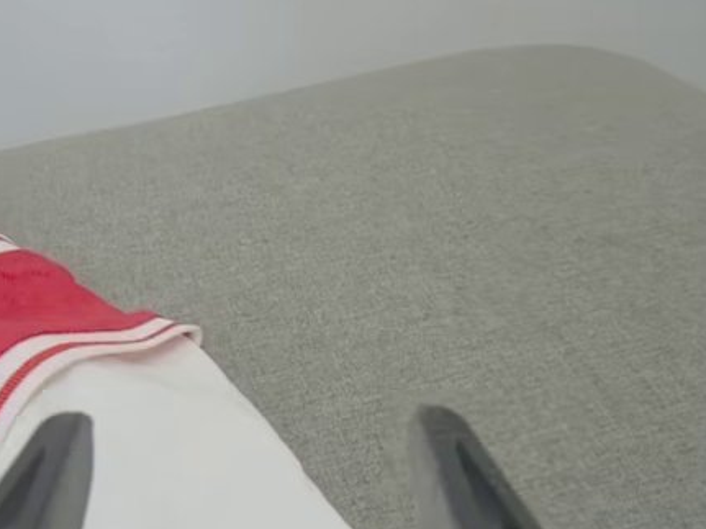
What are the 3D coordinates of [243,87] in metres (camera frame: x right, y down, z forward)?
(-0.080, -0.127, 0.612)

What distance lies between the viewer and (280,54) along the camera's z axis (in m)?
0.61

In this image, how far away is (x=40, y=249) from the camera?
0.30 m

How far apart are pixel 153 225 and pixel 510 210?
13.2 cm

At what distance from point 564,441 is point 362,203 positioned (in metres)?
0.14

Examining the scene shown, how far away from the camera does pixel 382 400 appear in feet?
0.70

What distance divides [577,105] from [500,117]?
3.8 cm

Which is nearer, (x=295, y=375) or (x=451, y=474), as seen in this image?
(x=451, y=474)

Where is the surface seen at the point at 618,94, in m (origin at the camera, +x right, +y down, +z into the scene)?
(0.126, -0.078, 0.410)

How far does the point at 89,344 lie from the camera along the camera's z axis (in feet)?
0.67

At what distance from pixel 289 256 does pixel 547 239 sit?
0.286ft

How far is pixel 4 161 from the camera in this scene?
387 mm

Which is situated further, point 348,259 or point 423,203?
point 423,203

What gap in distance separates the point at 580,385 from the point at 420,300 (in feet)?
0.19

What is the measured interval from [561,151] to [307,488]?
0.688 feet

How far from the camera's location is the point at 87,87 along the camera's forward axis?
1.911ft

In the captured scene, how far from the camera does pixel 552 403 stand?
8.34 inches

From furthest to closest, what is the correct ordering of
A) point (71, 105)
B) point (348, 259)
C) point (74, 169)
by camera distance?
point (71, 105), point (74, 169), point (348, 259)

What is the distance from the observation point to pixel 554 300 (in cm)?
25.1

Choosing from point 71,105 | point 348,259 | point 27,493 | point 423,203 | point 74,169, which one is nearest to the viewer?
point 27,493

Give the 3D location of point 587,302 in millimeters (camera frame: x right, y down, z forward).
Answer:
(71, 12, 249)

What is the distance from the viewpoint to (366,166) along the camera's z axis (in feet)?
1.11

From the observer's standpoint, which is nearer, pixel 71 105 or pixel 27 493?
pixel 27 493
